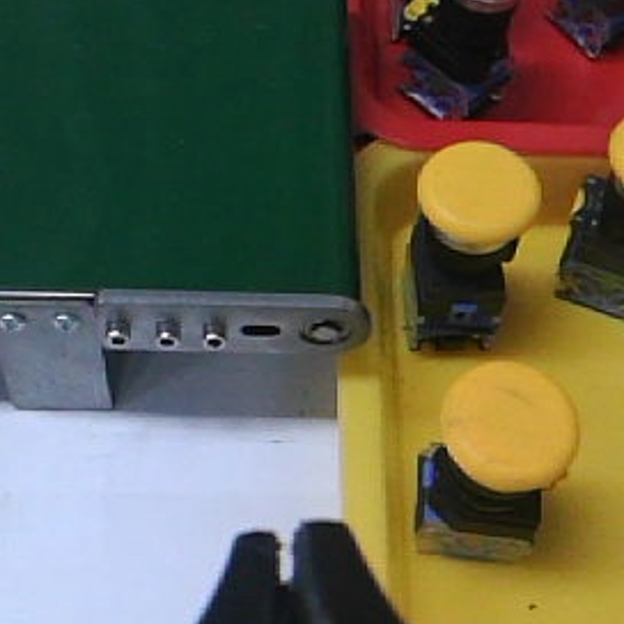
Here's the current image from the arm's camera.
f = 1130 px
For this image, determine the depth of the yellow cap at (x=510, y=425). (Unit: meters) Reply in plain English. 0.303 meters, roughly.
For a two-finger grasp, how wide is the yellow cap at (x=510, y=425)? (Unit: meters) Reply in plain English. 0.036 meters wide.
